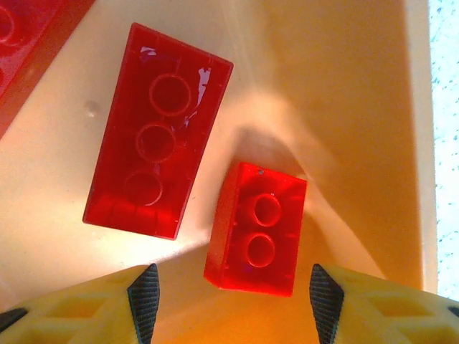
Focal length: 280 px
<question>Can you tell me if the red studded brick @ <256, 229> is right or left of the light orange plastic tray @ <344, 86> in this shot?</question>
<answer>Left.</answer>
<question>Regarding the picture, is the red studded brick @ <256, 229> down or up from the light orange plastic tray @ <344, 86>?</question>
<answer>Down.</answer>
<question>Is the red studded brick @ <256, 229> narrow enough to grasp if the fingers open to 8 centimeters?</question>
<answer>Yes.</answer>
